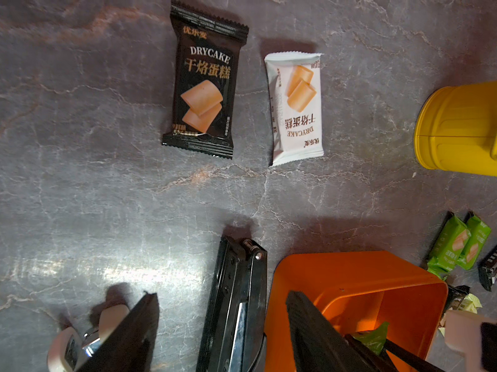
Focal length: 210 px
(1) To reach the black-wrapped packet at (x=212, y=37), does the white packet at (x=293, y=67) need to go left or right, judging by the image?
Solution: Left
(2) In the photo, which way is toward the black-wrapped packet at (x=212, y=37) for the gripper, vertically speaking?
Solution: Up
